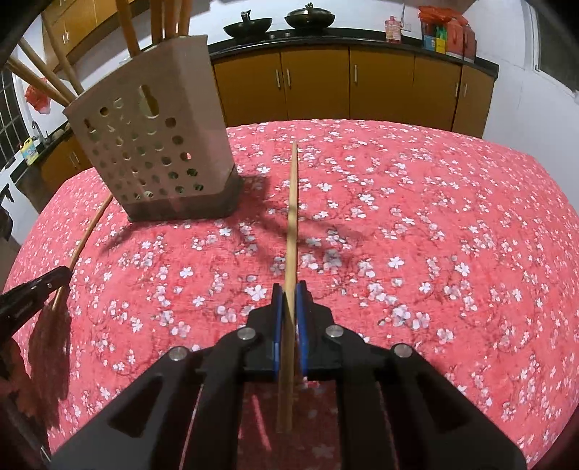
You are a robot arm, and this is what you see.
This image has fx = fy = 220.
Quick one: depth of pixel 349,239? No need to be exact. 15 cm
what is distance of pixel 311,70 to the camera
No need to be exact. 97 cm
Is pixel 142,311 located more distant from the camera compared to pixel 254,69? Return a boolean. false
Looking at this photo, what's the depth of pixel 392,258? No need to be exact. 14 cm
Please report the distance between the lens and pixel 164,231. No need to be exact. 18 cm
